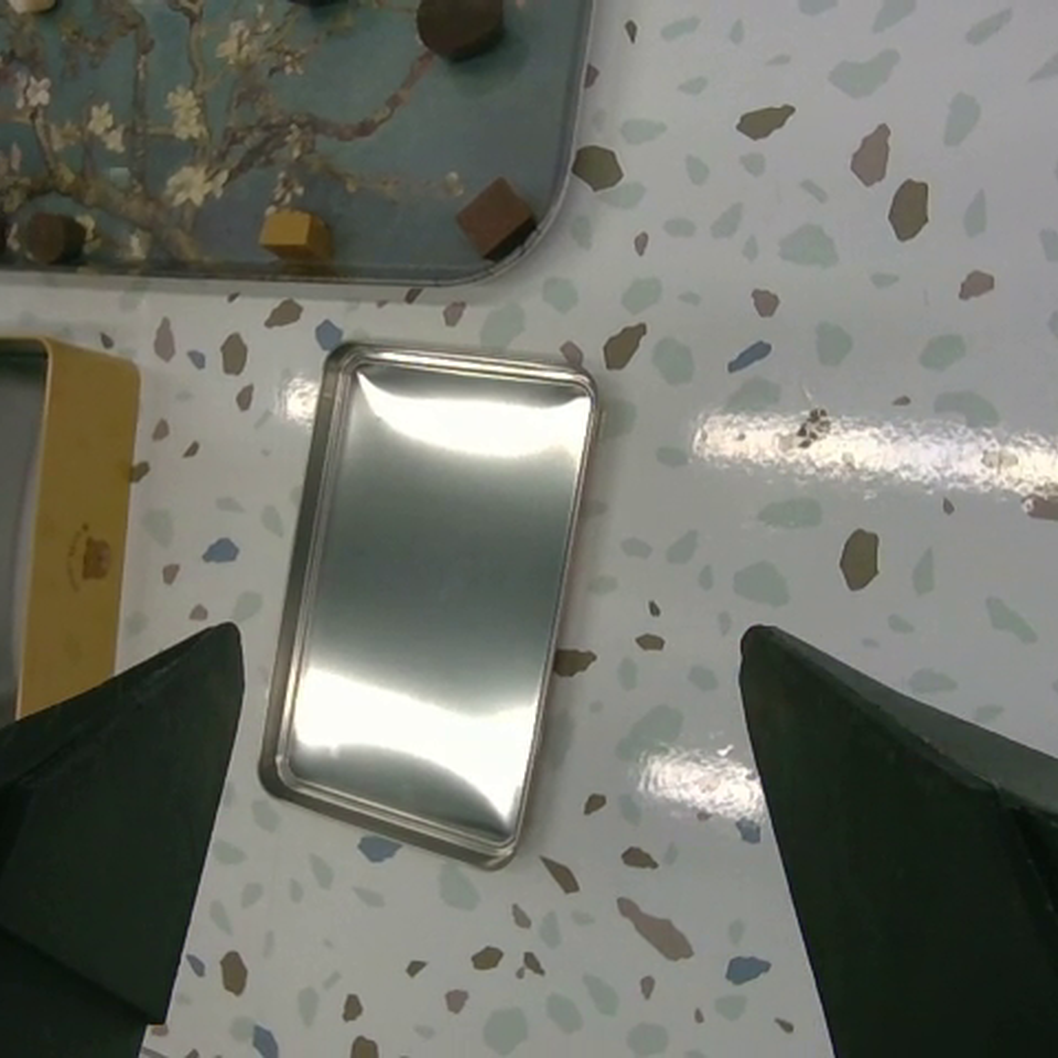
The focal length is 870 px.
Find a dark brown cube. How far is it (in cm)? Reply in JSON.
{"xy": [497, 221], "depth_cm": 32.0}
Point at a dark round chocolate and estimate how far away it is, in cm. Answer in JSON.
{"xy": [468, 34], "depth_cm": 32.6}
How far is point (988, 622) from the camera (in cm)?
27.9
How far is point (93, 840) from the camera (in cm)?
9.4
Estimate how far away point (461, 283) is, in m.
0.329
